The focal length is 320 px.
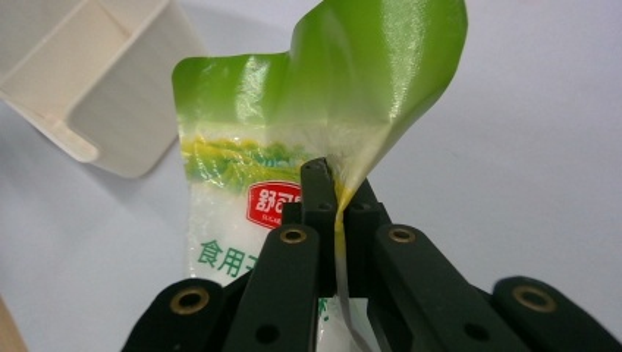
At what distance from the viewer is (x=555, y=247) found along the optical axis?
6.56 inches

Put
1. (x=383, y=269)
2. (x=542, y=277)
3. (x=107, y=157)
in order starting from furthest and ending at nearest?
(x=107, y=157) → (x=542, y=277) → (x=383, y=269)

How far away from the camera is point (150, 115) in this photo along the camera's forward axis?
247 millimetres

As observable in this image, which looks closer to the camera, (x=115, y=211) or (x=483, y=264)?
(x=483, y=264)

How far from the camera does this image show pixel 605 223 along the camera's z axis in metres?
0.164

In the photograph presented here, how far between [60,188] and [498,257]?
0.374 metres

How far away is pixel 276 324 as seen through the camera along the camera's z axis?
0.164ft

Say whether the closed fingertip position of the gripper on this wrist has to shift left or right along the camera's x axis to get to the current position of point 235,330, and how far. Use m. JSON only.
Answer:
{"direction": "left", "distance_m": 0.020}

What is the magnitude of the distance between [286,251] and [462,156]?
0.562ft

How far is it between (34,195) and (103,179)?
0.287 feet

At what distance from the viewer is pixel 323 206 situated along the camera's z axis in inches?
3.32

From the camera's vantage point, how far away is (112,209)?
27.5 cm

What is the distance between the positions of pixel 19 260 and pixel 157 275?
0.513 ft

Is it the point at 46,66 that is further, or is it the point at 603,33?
the point at 46,66

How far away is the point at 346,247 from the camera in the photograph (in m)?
0.083

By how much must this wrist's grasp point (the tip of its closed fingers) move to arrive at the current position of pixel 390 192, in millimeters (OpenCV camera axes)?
(43, 5, 94)

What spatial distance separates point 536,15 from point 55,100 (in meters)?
0.446

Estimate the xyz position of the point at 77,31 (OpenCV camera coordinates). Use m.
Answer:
(-0.238, -0.147, 0.323)

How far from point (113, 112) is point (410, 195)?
209 mm

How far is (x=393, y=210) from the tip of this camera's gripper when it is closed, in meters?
0.100

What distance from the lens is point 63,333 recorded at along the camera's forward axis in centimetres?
23.3

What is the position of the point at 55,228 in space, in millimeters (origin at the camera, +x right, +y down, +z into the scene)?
(-232, 48, 287)

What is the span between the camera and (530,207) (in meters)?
0.179

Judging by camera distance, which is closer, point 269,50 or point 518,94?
point 518,94

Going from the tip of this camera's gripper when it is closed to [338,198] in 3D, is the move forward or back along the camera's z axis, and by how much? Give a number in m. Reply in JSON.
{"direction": "back", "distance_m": 0.024}

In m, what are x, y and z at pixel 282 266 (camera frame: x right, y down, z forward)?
(-0.006, 0.018, 0.064)

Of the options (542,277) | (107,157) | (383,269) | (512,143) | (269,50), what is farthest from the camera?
(269,50)
